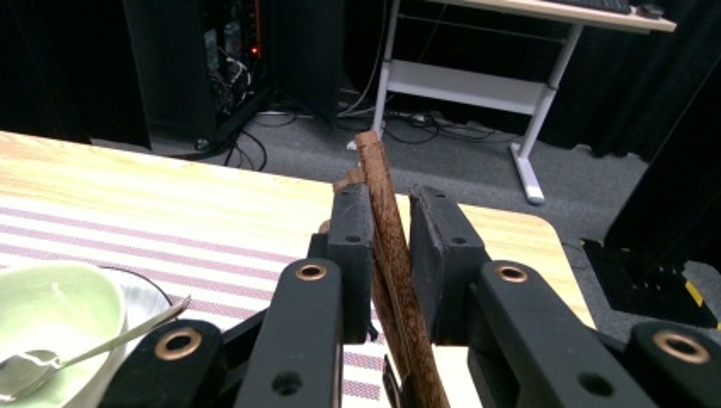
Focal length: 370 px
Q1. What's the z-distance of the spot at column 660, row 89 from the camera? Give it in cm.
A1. 172.3 centimetres

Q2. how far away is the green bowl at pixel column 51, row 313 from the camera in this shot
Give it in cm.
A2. 25.7 centimetres

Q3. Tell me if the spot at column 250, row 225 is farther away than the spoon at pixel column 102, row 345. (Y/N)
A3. Y

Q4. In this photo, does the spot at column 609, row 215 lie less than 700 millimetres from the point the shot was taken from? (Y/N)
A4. N

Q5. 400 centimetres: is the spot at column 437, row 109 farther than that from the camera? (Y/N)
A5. N

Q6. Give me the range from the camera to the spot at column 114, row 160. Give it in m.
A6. 0.466 metres

